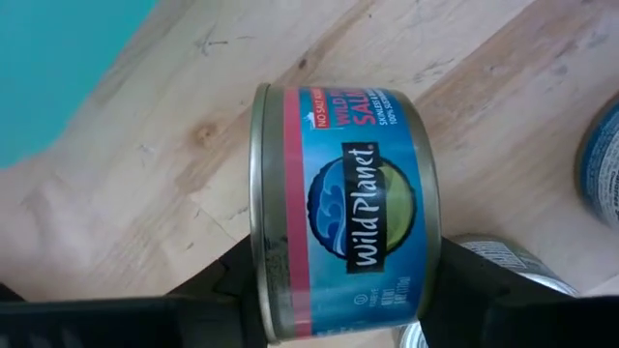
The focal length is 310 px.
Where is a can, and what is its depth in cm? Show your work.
Position in the image: (344, 217)
Opposite edges: (249, 214), (438, 205)
Size in the image = sqrt((438 - 249)^2 + (214 - 205)^2) = 189 px
Actual size: about 4.4 cm
Distance from the camera = focal length * actual size / size in the image = 310 * 4.4 / 189 = 7.2 cm
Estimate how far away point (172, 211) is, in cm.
17.3
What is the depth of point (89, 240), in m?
0.182
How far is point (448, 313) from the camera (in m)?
0.073
